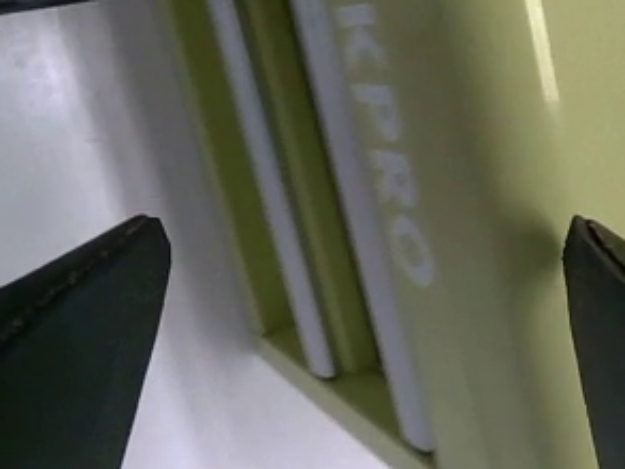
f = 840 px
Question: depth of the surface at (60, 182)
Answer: 31.2 centimetres

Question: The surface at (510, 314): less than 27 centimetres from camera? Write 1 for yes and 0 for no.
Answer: 1

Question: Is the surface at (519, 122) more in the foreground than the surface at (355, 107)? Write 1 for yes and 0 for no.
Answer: 1

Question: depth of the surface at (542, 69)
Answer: 14.3 centimetres

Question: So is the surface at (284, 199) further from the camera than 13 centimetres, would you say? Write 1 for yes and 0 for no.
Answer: 1

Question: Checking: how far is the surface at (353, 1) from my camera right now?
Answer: 17.1 centimetres

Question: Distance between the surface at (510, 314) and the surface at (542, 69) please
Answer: 4.7 centimetres

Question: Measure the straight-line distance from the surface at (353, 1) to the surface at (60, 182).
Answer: 17.5 centimetres

